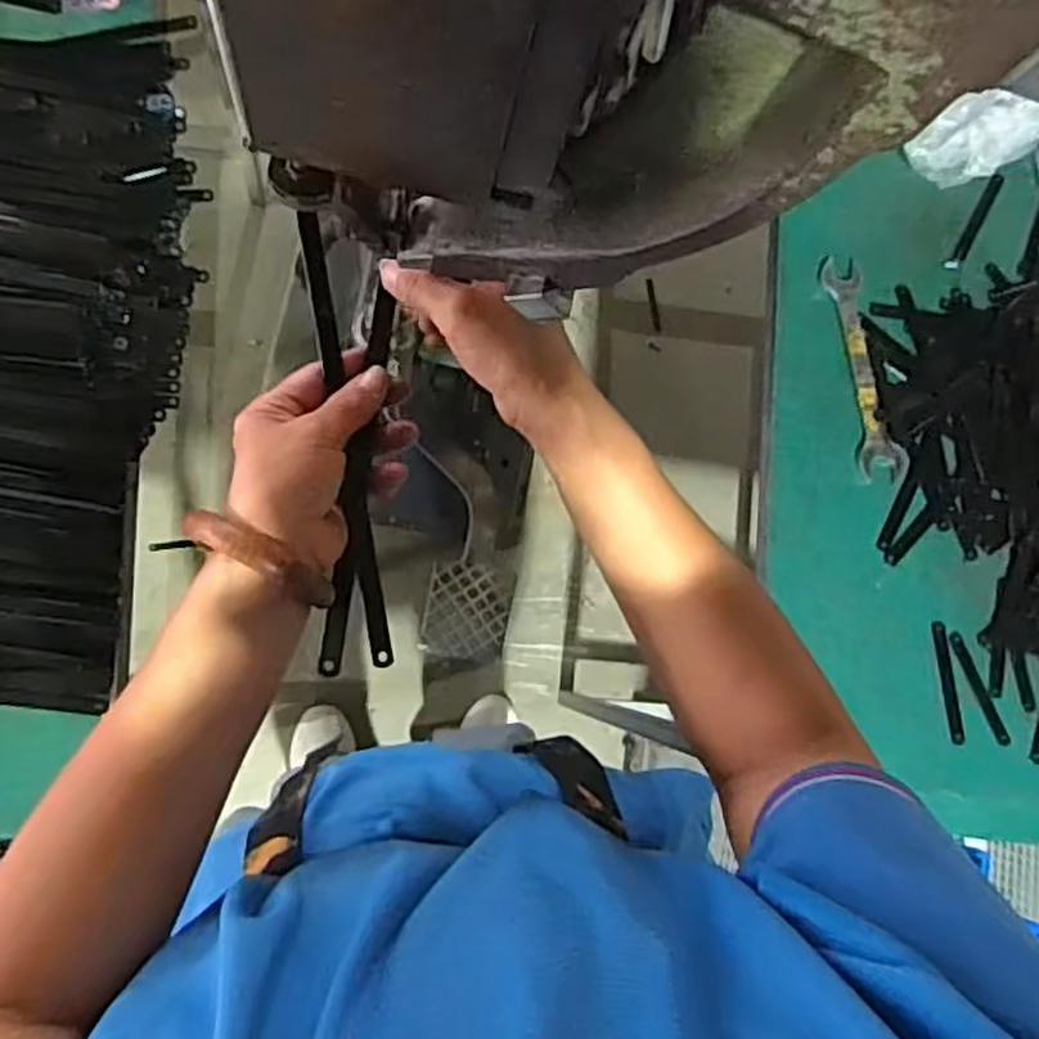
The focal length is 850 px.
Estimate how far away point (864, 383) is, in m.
0.74
